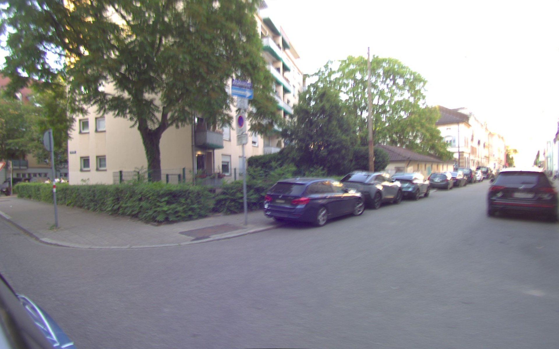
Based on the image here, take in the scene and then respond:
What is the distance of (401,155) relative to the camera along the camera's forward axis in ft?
86.6

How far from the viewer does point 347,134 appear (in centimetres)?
1757

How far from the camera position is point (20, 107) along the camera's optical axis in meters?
37.1

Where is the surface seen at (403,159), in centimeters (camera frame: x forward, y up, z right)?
(2666, 124, 1180)

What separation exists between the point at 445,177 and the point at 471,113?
130 feet

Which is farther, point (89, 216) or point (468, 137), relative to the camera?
point (468, 137)

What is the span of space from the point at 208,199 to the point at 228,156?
1347 cm

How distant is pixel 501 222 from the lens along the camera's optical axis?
28.1ft

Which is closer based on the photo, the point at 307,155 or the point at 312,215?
the point at 312,215

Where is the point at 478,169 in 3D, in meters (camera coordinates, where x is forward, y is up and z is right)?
(38.85, 0.46, 27.24)

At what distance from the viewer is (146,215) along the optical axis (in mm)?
9212

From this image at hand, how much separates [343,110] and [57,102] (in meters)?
17.0

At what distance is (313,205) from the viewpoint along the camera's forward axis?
8304mm

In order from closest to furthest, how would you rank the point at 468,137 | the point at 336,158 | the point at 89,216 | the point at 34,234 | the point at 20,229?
the point at 34,234 → the point at 20,229 → the point at 89,216 → the point at 336,158 → the point at 468,137

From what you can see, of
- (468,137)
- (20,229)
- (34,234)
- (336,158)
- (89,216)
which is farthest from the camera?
(468,137)

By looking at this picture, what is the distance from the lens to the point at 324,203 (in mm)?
8858

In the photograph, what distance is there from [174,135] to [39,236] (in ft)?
39.2

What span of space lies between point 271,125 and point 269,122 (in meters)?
0.23

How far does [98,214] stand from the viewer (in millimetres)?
11447

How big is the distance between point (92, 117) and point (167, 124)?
9.82 meters

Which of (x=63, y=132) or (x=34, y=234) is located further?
(x=63, y=132)

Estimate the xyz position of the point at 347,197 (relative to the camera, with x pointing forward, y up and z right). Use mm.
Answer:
(9850, -786, 2440)

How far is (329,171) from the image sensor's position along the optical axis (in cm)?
1958
